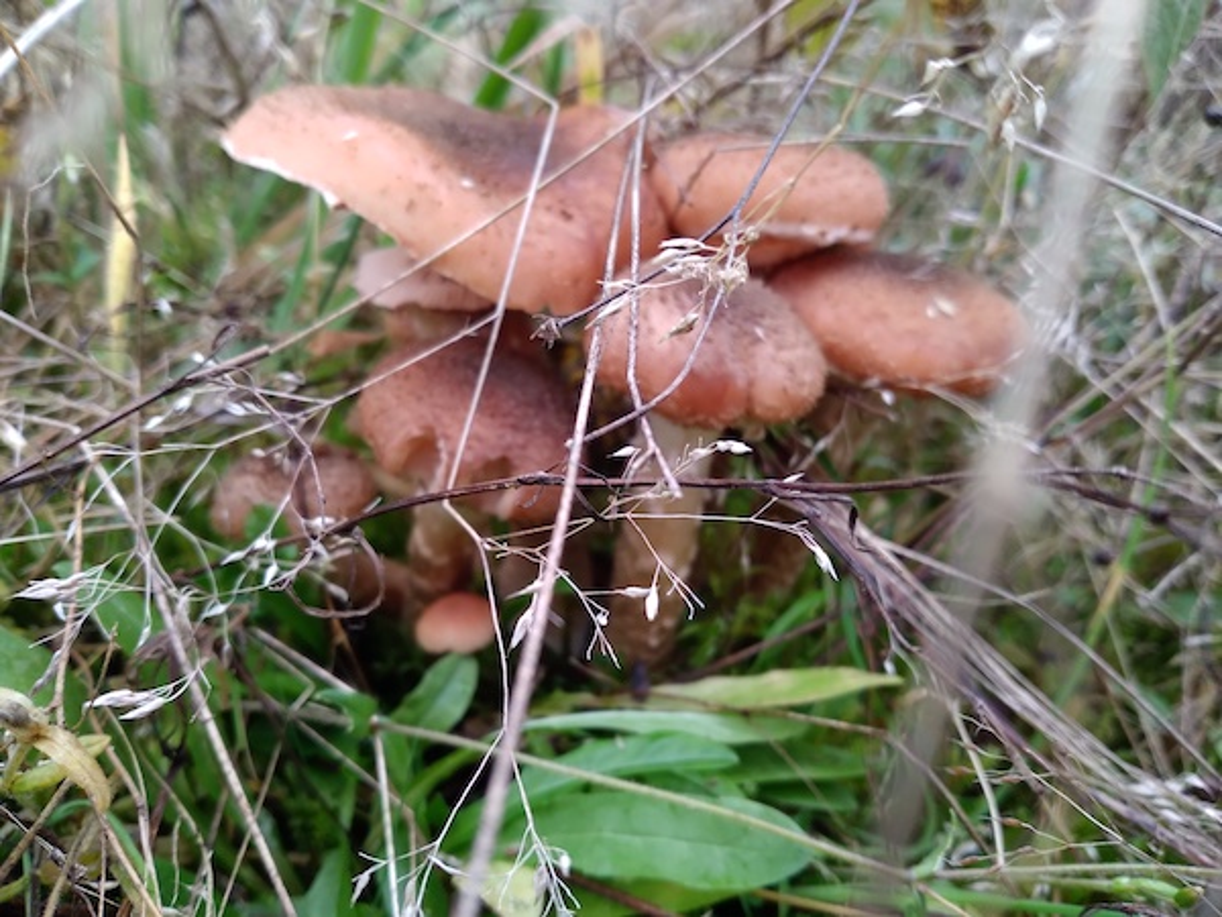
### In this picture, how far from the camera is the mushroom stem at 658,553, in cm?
30 cm

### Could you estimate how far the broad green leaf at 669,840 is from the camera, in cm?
23 cm

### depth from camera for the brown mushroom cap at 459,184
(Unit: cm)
25 cm

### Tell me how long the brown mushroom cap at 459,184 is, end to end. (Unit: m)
0.09 m

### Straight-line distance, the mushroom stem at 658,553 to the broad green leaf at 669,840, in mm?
83 mm

